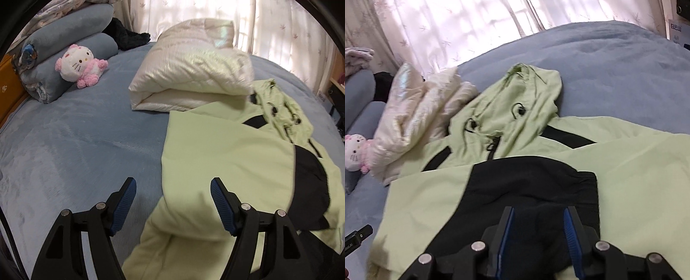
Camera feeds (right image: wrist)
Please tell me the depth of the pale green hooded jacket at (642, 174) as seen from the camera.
About 17.5 centimeters.
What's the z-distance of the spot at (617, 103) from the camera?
About 28.3 centimeters.
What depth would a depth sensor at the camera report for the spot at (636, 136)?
About 21.8 centimeters.
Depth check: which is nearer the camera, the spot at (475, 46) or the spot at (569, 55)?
The spot at (569, 55).
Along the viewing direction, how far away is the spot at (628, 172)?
About 18.5 centimeters.
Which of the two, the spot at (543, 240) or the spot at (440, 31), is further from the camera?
The spot at (440, 31).
